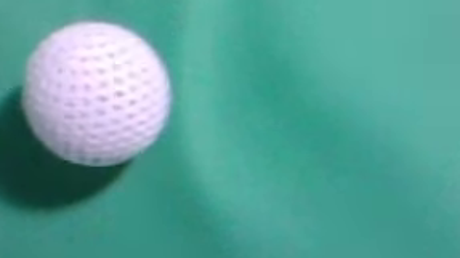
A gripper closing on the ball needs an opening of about 1.6 inches.
